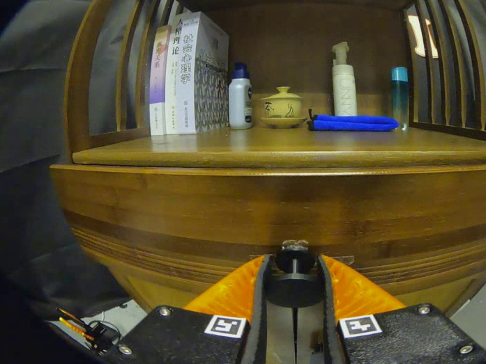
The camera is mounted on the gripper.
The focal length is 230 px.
How far does the wooden drawer near <299, 211> lie from the point of view of this shot? Measure in cm. Answer in JSON. Answer: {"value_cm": 15.1}
Give the 3D distance separating the blue cloth near <354, 124> and the wooden drawer near <299, 211>. Measure in cm. Answer in JSON. Answer: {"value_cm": 23.1}
Which sits in front relative to the camera, pixel <226, 55> or the white bottle near <239, 100>? Answer in JSON. Answer: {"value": "white bottle near <239, 100>"}
When you look at this picture and think about how far things are from the camera, which would you say is nearer, the blue cloth near <354, 124> or the lidded bowl near <282, 106>? Answer in JSON. Answer: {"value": "blue cloth"}
Guess how far pixel <385, 279> is from the lens. Measure in cm. Answer in JSON. Answer: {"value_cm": 15.0}
Quick one: depth of the pump bottle near <344, 83>? Measure in cm. Answer in JSON. Answer: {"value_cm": 35.2}
